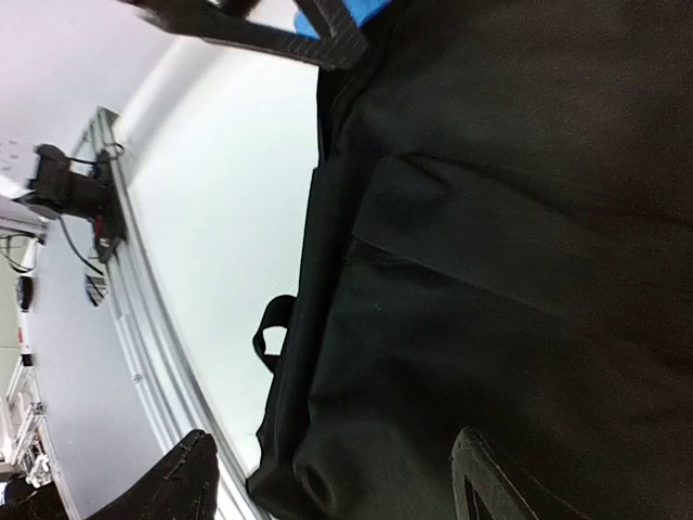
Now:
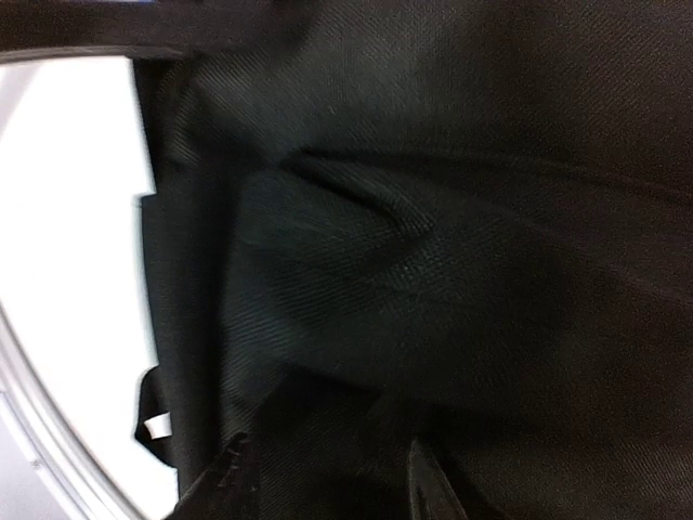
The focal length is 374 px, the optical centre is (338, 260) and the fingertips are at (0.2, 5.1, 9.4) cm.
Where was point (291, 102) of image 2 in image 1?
[407, 127]
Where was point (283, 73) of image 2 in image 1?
[405, 111]
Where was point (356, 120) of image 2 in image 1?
[440, 140]
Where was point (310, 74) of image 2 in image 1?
[419, 114]
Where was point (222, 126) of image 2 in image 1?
[366, 133]
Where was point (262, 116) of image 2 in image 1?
[389, 131]
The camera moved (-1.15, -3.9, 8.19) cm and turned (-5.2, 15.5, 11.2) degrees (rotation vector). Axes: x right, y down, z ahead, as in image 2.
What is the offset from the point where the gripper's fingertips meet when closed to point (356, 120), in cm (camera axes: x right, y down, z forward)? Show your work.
Match in image 1: (440, 140)
Lens distortion: too large to triangulate
Depth ≈ 9.9 cm
Right of the camera ≈ 0.5 cm
Down from the camera ≈ -3.9 cm
From the fingertips = (right, down, depth) − fingertips = (0.5, -3.9, 9.9) − (0.2, 5.1, 9.4) = (0.3, -9.0, 0.5) cm
Between the fingers? no
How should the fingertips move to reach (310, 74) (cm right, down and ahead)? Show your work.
Match in image 1: (419, 114)
Lens distortion: too large to triangulate
Depth ≈ 9.8 cm
Right of the camera ≈ -0.8 cm
Down from the camera ≈ -5.4 cm
From the fingertips = (right, down, depth) − fingertips = (-0.8, -5.4, 9.8) − (0.2, 5.1, 9.4) = (-1.0, -10.5, 0.4) cm
Between the fingers? no
